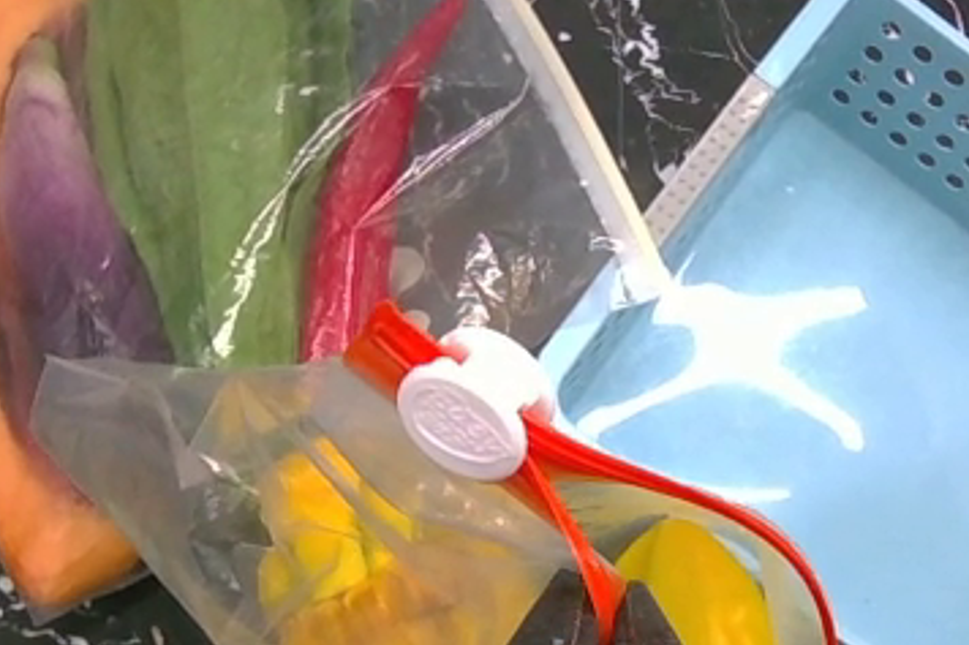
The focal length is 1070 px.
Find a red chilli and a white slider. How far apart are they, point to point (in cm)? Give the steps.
Red chilli: at (355, 216), depth ~ 37.5 cm
White slider: at (464, 401), depth ~ 11.4 cm
Difference in the image plane ~ 11.0 cm
Depth difference = 37.5 - 11.4 = 26.1 cm
Distance = sqrt(difference in the image plane**2 + depth difference**2) = sqrt(11.0**2 + 26.1**2) = 28.3 cm
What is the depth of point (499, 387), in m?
0.11
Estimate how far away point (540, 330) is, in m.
0.34
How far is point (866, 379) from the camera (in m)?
0.44
